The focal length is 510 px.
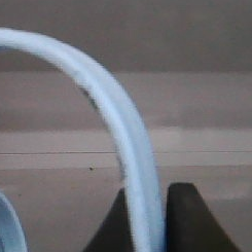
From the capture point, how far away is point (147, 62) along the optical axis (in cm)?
61.2

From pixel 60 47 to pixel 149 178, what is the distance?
0.037 m

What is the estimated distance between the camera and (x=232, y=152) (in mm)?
671

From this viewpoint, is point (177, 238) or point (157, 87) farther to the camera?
point (157, 87)

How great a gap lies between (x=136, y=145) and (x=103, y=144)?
1.798 ft

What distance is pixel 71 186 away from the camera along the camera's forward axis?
57.7 centimetres

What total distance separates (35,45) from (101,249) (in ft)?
0.173

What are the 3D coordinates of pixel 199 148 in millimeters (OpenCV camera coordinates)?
(98, 30, 669)

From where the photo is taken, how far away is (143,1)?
57.1cm

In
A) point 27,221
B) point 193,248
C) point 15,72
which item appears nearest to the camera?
point 193,248

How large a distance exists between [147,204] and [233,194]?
504mm

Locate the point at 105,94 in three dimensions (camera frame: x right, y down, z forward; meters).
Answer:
(-0.004, -0.007, 0.109)

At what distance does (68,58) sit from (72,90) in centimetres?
50.9

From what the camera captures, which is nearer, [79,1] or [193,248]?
[193,248]

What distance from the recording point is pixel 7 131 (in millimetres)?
640

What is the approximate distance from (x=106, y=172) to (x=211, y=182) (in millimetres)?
126

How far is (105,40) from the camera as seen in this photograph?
1.956 ft

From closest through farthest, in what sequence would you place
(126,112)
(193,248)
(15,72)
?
(193,248)
(126,112)
(15,72)

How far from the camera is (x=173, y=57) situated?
61.1 cm

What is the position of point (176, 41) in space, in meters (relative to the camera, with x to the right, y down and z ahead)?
(0.060, -0.102, 0.603)

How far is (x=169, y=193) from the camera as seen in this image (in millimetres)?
110

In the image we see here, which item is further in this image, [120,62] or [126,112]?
[120,62]

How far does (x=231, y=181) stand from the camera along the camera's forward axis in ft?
2.010
